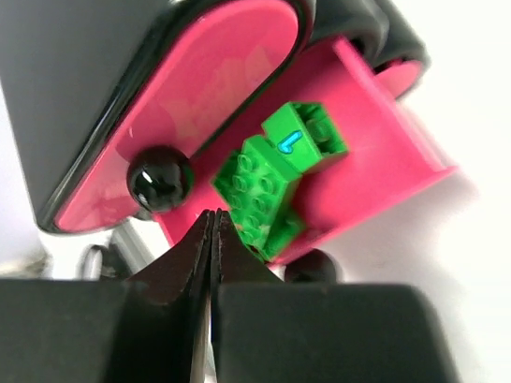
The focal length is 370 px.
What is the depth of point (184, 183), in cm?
16.2
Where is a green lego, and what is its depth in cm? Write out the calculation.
Pixel: (302, 133)
Opposite edges: (285, 105), (319, 162)
Apparent span = sqrt((319 - 285)^2 + (162 - 105)^2) = 66 px
True span ≈ 3.2 cm
Depth = focal length * true span / apparent span = 370 * 3.2 / 66 = 17.9 cm
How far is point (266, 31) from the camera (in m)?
0.125
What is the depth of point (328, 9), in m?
0.143
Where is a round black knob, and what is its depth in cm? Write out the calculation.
Pixel: (159, 175)
Opposite edges: (137, 202), (184, 155)
Apparent span = sqrt((184 - 137)^2 + (202 - 155)^2) = 66 px
True span ≈ 3.0 cm
Depth = focal length * true span / apparent span = 370 * 3.0 / 66 = 16.8 cm
